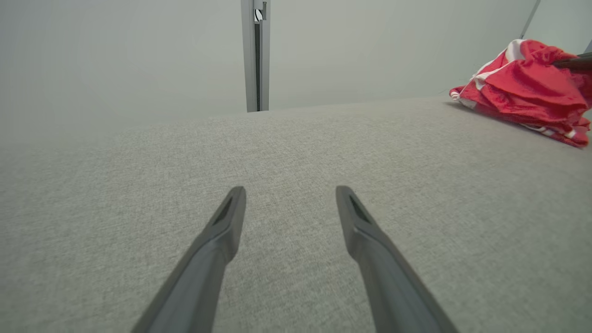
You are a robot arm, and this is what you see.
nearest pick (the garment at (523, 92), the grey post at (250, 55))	The garment.
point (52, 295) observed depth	10.0 centimeters.
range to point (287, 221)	14.4 centimeters.
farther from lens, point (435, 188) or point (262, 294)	Point (435, 188).
